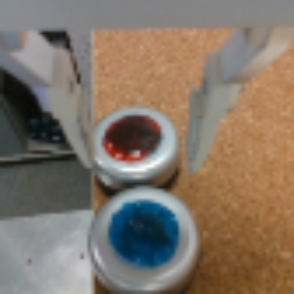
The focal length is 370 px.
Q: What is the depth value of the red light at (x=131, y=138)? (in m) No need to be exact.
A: 0.27
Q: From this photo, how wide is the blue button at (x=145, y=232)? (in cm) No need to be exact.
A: 4
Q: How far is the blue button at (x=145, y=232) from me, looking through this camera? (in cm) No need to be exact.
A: 22
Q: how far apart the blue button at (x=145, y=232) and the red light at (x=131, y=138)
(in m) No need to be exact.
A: 0.08
